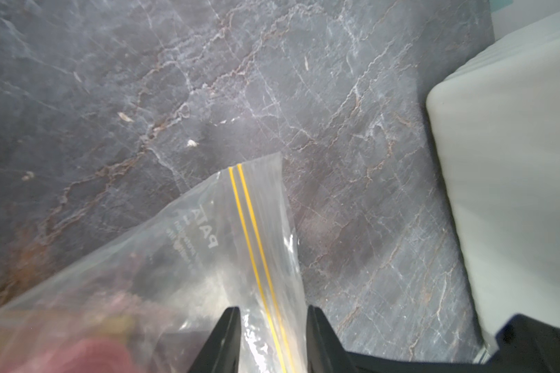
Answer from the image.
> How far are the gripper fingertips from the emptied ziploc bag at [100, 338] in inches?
About 2.8 inches.
